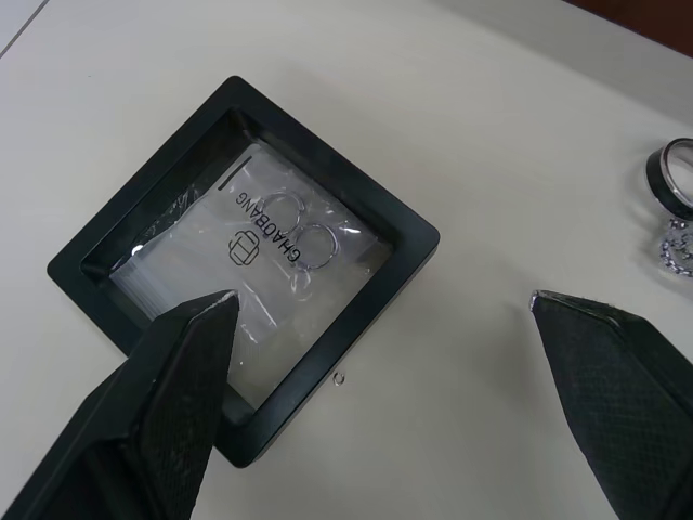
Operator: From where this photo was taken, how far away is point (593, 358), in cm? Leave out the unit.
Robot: 7.6
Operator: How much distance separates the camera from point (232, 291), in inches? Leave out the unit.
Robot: 3.8
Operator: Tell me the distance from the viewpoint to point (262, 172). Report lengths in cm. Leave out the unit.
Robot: 11.4
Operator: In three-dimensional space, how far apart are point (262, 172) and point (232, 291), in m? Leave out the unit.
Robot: 0.036
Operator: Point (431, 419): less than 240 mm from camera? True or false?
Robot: true
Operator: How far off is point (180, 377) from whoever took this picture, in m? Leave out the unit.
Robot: 0.066
